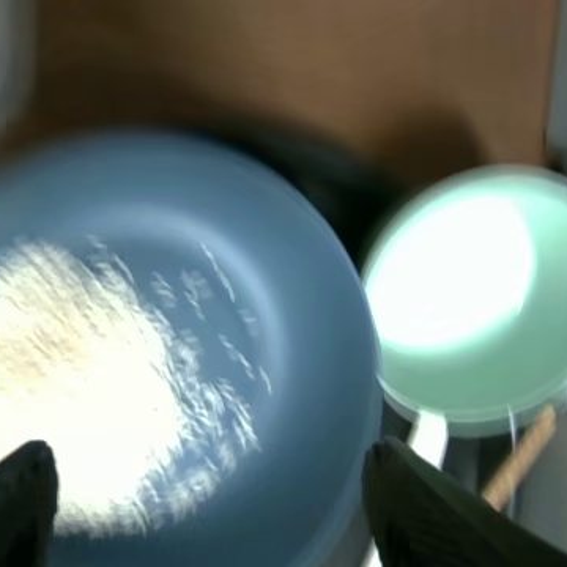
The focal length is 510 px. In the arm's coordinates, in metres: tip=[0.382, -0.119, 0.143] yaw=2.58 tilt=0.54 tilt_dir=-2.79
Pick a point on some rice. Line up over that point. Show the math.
Rice: pixel (66, 369)
Where the gripper would land: (100, 349)
Offset right in the picture ≈ -0.014 m
Offset up in the picture ≈ -0.008 m
Picture right, in the arm's axes = (cos(yaw), sin(yaw)) = (cos(2.58), sin(2.58)) = (-0.846, 0.533)
Picture up, in the arm's axes = (-sin(yaw), cos(yaw)) = (-0.533, -0.846)
Move = offset right · picture right + offset up · picture up = -0.014 · (-0.846, 0.533) + (-0.008) · (-0.533, -0.846) = (0.016, -0.001) m
New position = tip + move = (0.382, -0.119) + (0.016, -0.001) = (0.398, -0.120) m
Distance to move = √(0.016² + (-0.001)²) = 0.016 m
Already lined up (within 0.02 m)? 0.016 < 0.02, so yes
